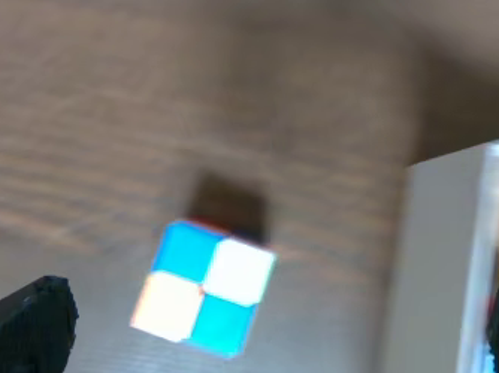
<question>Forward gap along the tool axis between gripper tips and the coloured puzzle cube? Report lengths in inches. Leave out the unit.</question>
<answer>3.8</answer>
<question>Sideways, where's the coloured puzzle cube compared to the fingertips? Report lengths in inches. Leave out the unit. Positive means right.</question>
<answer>-1.3</answer>
